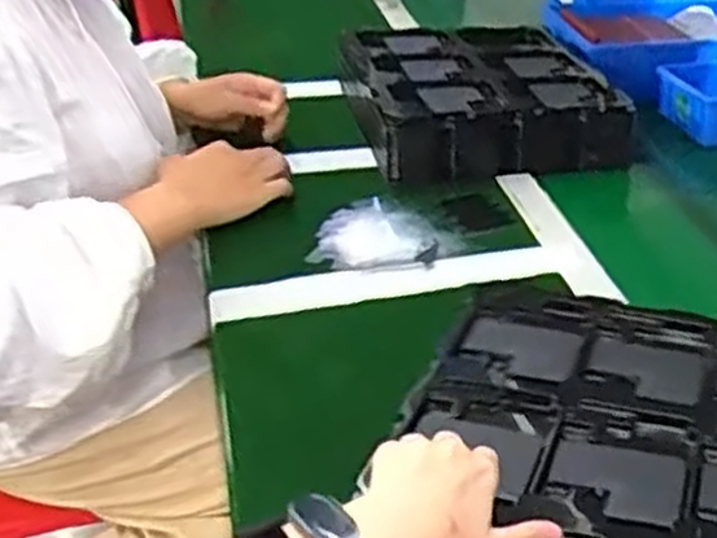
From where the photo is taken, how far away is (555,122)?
1.06 m

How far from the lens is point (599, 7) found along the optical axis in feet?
4.49

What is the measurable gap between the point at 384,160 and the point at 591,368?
0.44 meters

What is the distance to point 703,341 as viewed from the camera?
0.74 metres

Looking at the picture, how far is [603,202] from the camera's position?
1.01 m

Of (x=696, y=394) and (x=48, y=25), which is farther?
(x=48, y=25)

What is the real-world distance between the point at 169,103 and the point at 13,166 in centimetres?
31.6

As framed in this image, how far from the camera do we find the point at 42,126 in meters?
0.89

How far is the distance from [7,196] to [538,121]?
515 mm

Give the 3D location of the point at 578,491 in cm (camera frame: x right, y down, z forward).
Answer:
(14.4, 14.8, 61.1)

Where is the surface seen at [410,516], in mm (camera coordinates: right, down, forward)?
(28, 129, 501)

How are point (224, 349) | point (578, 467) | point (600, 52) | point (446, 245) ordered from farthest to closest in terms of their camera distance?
point (600, 52), point (446, 245), point (224, 349), point (578, 467)

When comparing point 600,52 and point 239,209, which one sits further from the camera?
point 600,52

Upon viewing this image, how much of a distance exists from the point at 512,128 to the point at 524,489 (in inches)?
21.33

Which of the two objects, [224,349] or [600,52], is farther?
[600,52]

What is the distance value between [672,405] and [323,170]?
0.55 m

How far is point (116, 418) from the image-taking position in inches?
40.15

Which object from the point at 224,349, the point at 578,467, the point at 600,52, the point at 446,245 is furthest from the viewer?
the point at 600,52

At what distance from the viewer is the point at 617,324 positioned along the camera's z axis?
2.497 feet

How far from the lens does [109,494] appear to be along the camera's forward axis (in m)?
1.04

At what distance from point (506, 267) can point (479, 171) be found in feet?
0.71

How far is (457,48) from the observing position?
1209mm

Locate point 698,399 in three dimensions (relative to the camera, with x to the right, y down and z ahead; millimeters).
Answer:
(254, 98, 681)
